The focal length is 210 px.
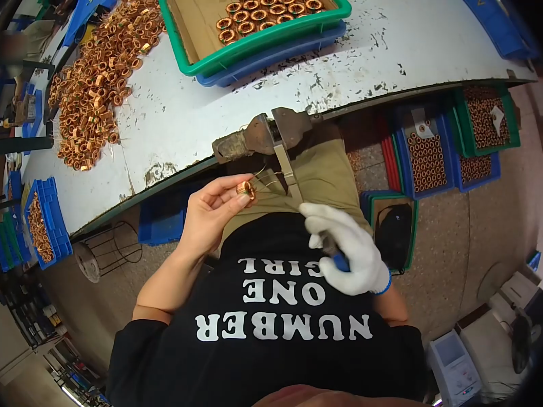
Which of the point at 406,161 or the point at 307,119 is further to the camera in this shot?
the point at 406,161

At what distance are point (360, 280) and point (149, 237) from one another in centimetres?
110.8

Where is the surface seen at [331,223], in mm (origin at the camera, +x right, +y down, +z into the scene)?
(65, 22, 218)

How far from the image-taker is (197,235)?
25.4 cm

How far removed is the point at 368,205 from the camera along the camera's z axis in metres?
0.852

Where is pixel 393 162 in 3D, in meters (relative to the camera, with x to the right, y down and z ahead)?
(0.559, -0.185, 0.824)

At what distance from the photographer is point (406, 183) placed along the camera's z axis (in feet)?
2.424

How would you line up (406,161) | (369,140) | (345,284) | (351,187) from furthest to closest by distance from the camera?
1. (369,140)
2. (406,161)
3. (351,187)
4. (345,284)

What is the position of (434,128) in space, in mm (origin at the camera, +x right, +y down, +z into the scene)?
(707, -317, 644)

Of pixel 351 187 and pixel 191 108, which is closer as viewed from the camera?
pixel 191 108

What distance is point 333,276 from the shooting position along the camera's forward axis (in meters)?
0.236

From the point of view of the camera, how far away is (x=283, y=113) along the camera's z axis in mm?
233

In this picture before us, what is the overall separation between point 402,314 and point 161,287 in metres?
0.432

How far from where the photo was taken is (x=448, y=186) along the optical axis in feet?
2.225

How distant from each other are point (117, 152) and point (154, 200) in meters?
0.779

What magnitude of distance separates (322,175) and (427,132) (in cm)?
60.5

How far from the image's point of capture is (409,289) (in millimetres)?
1073

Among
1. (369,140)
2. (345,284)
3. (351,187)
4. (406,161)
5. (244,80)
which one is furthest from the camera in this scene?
(369,140)

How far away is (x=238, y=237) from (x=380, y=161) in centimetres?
84.0

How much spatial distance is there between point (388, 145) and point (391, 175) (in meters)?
0.149

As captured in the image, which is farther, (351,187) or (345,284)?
(351,187)

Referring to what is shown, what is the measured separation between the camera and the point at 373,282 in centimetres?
23.4

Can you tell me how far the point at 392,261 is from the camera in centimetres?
84.7
